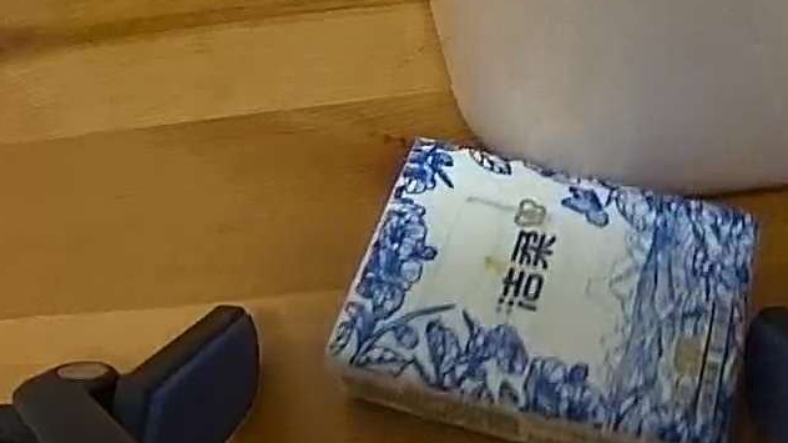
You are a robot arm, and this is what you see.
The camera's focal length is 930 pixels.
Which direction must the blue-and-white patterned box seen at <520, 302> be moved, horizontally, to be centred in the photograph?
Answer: left
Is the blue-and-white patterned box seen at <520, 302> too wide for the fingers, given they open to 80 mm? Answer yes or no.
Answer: No.
